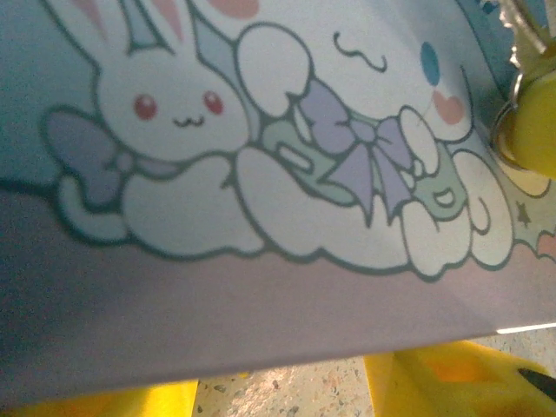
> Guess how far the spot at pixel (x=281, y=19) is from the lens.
Maybe 0.040 meters.
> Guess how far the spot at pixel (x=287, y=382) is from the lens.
Maybe 0.115 meters.
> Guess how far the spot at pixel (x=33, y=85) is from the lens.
Maybe 0.025 meters.
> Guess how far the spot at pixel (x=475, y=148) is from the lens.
Maybe 0.062 meters.
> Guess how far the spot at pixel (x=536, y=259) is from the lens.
Maybe 0.068 meters.
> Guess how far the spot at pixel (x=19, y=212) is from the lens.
Maybe 0.023 meters.
